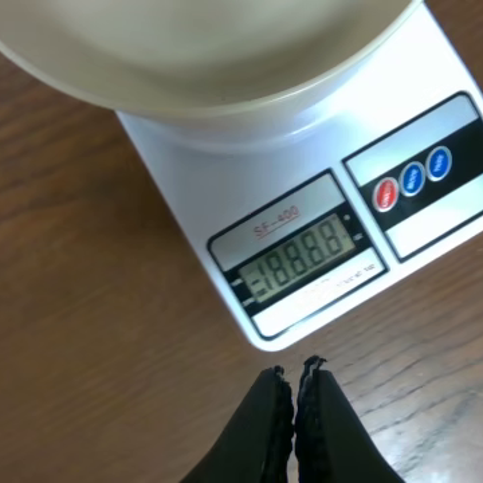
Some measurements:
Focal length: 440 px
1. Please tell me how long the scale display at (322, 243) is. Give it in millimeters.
51 millimeters.
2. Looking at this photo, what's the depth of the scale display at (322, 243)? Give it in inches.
7.9 inches.
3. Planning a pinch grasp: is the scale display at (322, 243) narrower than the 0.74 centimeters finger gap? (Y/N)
N.
